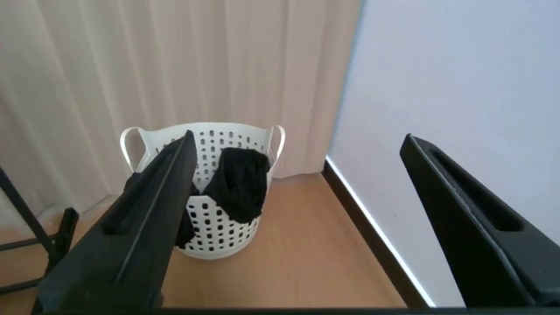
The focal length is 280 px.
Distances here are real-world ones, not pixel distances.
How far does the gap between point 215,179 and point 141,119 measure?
1.283 ft

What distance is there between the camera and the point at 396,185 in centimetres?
81.7

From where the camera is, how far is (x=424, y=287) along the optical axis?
2.508 ft

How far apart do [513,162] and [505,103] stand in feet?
0.349

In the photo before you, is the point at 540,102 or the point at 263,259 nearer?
the point at 540,102

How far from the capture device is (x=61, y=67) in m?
0.761

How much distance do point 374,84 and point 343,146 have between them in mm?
289

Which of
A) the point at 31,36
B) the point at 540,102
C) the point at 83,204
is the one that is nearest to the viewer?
the point at 540,102

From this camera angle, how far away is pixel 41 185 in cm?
94.2

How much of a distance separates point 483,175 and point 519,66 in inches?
8.28

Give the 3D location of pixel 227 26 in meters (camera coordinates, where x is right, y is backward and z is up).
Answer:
(-0.137, -0.773, 0.358)

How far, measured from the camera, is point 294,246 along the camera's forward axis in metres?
0.961

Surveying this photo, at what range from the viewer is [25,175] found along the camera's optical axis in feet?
2.934

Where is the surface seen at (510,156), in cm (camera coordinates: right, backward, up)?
(42.2, -50.7, 0.2)

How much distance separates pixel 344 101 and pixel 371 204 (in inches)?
14.62

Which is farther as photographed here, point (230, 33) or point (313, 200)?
point (313, 200)

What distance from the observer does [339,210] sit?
1.105 metres

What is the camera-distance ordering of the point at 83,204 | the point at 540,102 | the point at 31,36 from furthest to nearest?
the point at 83,204 > the point at 31,36 > the point at 540,102

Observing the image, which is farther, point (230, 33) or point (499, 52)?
point (230, 33)

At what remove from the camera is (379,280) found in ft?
2.879

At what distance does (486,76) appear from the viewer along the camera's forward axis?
0.527 m

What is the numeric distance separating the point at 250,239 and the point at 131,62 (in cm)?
63.0

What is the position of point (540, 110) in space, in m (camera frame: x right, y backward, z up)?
(0.426, -0.453, 0.076)
